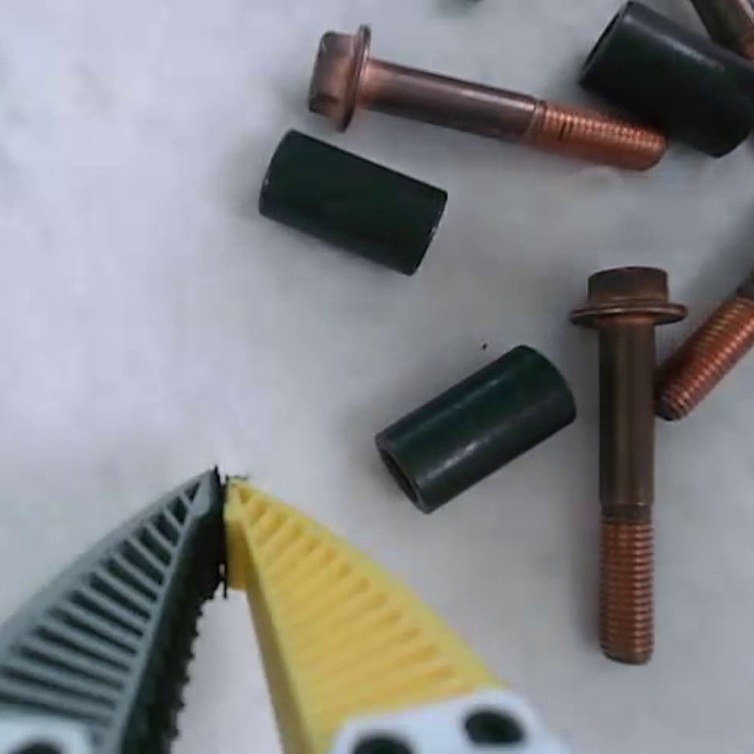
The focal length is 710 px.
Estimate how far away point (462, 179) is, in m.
0.16
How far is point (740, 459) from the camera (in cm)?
15.0
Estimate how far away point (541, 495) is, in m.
0.15
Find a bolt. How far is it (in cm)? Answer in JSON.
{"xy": [625, 456], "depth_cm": 13.9}
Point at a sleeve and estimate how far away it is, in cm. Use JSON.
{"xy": [476, 429], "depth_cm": 13.7}
